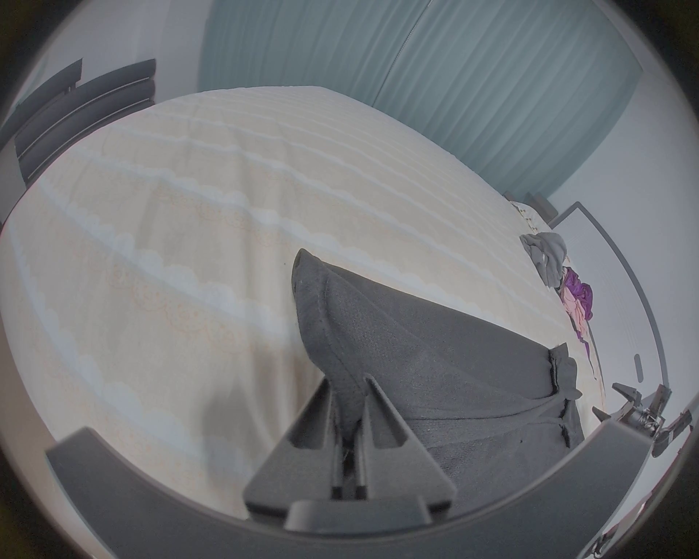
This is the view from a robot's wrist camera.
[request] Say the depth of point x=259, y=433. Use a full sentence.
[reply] The camera is separated from point x=259, y=433 by 7.0 centimeters.
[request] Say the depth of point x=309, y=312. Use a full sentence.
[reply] The camera is separated from point x=309, y=312 by 10.9 centimeters.
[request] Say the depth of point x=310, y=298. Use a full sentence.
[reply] The camera is separated from point x=310, y=298 by 11.3 centimeters.
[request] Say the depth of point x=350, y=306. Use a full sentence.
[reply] The camera is separated from point x=350, y=306 by 12.4 centimeters.
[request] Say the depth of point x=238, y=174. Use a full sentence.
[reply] The camera is separated from point x=238, y=174 by 15.3 centimeters.
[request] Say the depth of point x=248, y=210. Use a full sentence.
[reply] The camera is separated from point x=248, y=210 by 13.7 centimeters.
